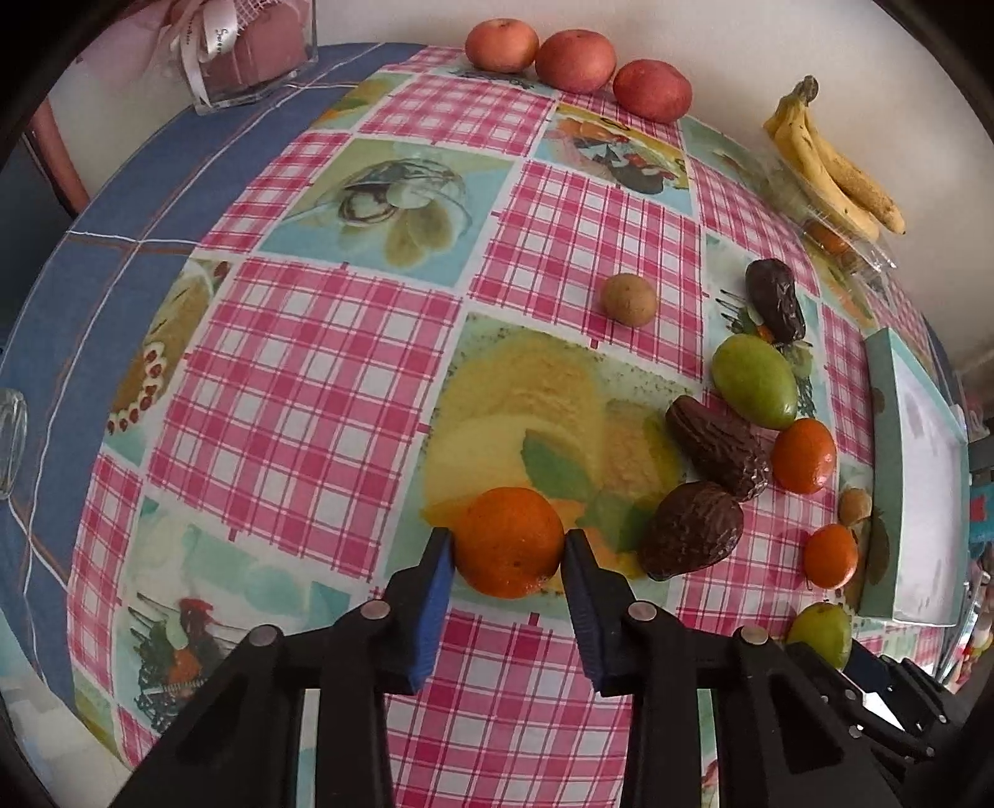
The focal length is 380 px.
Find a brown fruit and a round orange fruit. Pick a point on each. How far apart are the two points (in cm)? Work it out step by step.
Brown fruit: at (722, 447), depth ≈ 13.4 cm
Round orange fruit: at (509, 537), depth ≈ 10.7 cm
Offset in the image plane ≈ 8.9 cm
Depth offset = 13.4 - 10.7 = 2.7 cm
Straight-line distance = √(offset in the image plane² + depth offset²) = √(8.9² + 2.7²) = 9.3 cm
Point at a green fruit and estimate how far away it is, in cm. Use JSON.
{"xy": [757, 383], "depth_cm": 14.2}
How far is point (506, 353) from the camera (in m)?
0.156
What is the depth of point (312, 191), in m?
0.167
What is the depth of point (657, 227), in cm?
19.4
